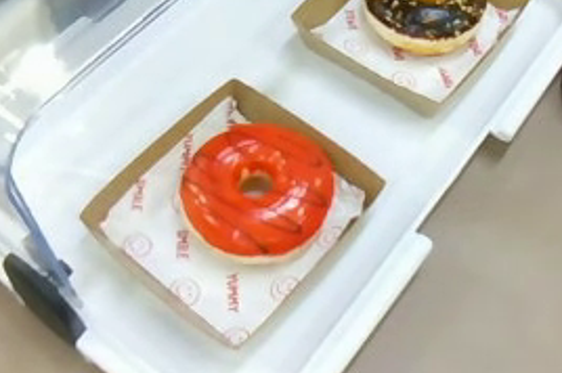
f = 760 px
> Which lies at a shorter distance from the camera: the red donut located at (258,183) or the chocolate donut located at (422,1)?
The red donut, it seems.
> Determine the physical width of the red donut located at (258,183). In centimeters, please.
Around 8.8 cm, I'd say.
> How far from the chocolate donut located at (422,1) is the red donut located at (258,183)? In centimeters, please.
Close to 20.2 cm.
